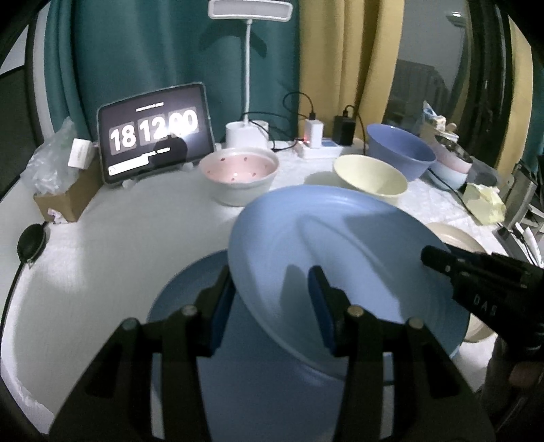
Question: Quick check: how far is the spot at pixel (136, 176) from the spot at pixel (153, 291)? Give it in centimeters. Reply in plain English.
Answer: Straight-line distance, the spot at pixel (136, 176) to the spot at pixel (153, 291): 26.5cm.

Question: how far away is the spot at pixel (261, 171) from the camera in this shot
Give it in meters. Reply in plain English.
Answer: The spot at pixel (261, 171) is at a depth of 0.342m.

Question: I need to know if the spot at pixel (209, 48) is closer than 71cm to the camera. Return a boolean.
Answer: True

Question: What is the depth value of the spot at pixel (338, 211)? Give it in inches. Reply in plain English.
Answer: Looking through the camera, the spot at pixel (338, 211) is about 8.2in away.

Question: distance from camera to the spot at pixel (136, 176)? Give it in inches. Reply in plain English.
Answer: The spot at pixel (136, 176) is at a depth of 13.7in.

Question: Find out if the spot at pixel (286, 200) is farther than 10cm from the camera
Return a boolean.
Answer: True

